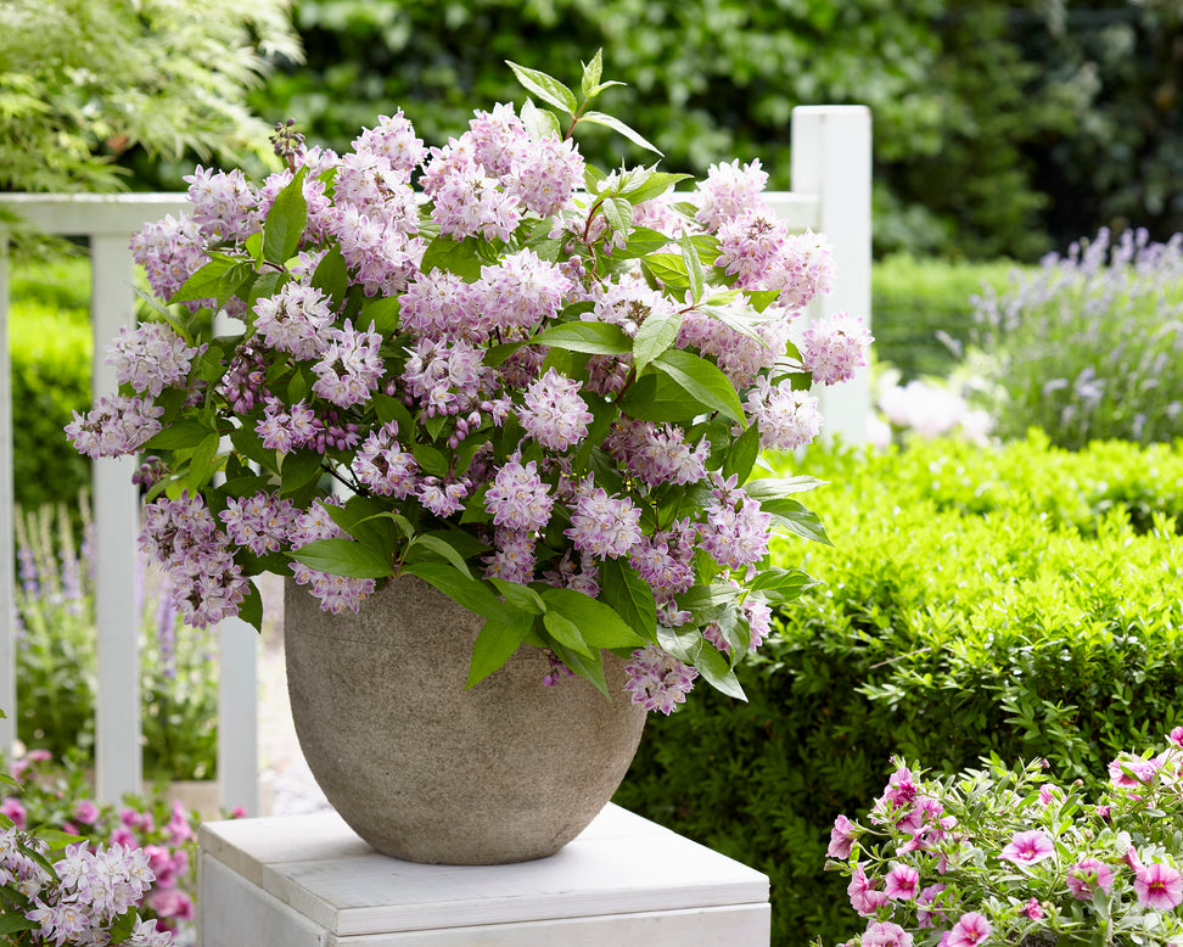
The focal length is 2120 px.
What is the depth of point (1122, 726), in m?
2.064
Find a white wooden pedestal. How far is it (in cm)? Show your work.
Pixel: (470, 902)
Endpoints: (202, 887), (767, 897)
Apparent span = sqrt((767 - 202)**2 + (897 - 887)**2) = 565 px
Actual span ~ 49.4 cm
Depth = focal length * actual span / apparent span = 2120 * 49.4 / 565 = 185.4 cm
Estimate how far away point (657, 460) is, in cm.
174.5
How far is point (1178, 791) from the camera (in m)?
1.771
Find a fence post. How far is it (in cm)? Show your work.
Pixel: (115, 550)
Endpoints: (105, 234), (115, 799)
Apparent span = sqrt((115 - 105)**2 + (799 - 234)**2) = 565 px
Actual span ~ 74.6 cm
Depth = focal length * actual span / apparent span = 2120 * 74.6 / 565 = 279.9 cm
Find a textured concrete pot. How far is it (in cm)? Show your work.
Pixel: (449, 730)
Endpoints: (286, 655), (605, 801)
Apparent span = sqrt((605 - 286)**2 + (801 - 655)**2) = 351 px
Actual span ~ 30.2 cm
Depth = focal length * actual span / apparent span = 2120 * 30.2 / 351 = 182.4 cm
